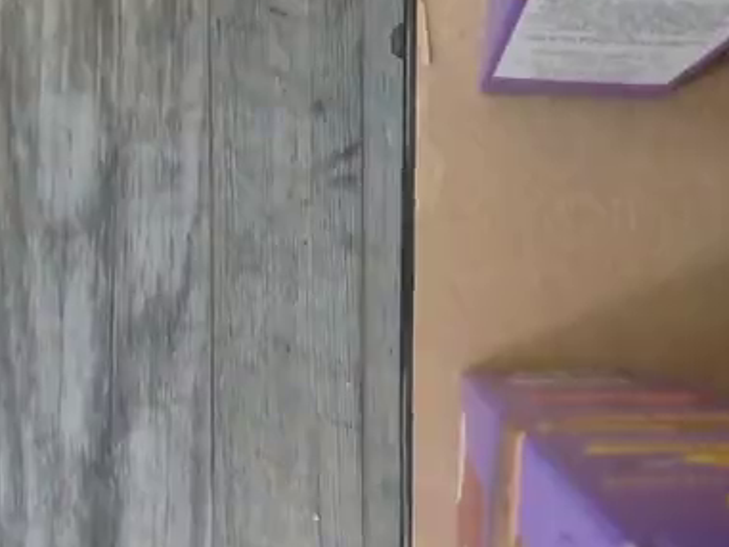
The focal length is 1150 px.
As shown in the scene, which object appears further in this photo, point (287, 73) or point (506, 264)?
point (287, 73)

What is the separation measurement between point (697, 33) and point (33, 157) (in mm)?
221

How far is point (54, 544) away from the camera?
0.363 meters

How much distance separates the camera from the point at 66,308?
0.363m

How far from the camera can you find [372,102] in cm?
36.2

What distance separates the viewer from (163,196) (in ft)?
1.191

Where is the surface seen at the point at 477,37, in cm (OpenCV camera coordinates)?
(2.9, -6.0, 29.3)

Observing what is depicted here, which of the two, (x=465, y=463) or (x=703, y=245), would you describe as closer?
(x=465, y=463)

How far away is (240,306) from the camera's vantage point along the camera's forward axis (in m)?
0.362

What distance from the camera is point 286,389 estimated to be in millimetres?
362

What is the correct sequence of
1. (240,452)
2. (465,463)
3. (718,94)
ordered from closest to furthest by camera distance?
(465,463)
(718,94)
(240,452)

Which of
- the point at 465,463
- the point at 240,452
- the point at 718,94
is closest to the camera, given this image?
the point at 465,463

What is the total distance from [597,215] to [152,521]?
0.561 feet

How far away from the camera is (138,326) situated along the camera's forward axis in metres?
0.363

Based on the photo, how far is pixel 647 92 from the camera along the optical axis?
282mm

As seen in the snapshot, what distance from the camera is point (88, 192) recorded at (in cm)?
36.3

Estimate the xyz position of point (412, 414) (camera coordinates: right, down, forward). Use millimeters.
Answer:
(12, 36, 297)

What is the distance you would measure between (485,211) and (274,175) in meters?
0.092

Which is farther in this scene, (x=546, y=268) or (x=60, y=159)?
(x=60, y=159)

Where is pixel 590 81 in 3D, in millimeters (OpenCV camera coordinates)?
(53, -45, 269)

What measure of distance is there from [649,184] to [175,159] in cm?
15.0

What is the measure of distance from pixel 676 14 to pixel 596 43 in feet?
0.094

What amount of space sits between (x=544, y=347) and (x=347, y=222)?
9.4 centimetres
